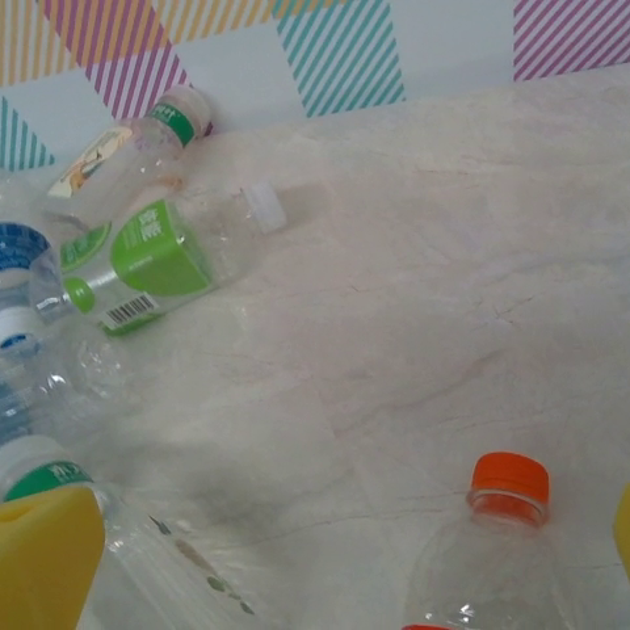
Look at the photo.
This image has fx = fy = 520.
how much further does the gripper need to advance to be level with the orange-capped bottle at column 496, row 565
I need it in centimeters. Approximately 6.9 cm.
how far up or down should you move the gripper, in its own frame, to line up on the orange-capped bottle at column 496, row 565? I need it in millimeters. It's 102 mm down in the gripper's frame.
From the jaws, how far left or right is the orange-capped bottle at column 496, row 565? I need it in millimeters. Something like 56 mm right.
